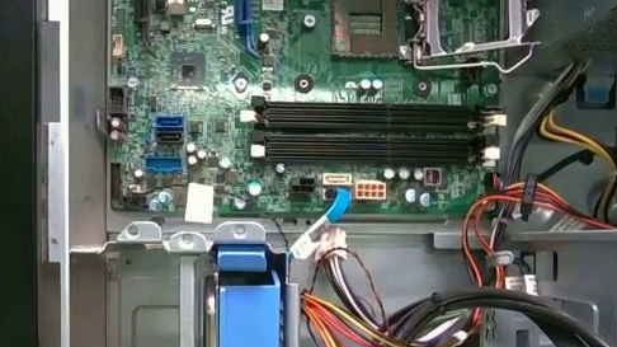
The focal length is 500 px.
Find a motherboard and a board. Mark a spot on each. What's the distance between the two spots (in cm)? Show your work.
Motherboard: at (264, 84), depth ≈ 30.8 cm
Board: at (185, 71), depth ≈ 30.6 cm
Gap in the image plane ≈ 4.9 cm
Depth gap = 30.8 - 30.6 = 0.2 cm
Total distance = √(gap in the image plane² + depth gap²) = √(4.9² + 0.2²) = 4.9 cm
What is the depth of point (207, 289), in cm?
18.0
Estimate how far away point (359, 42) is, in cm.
30.9
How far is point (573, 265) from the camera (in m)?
0.248
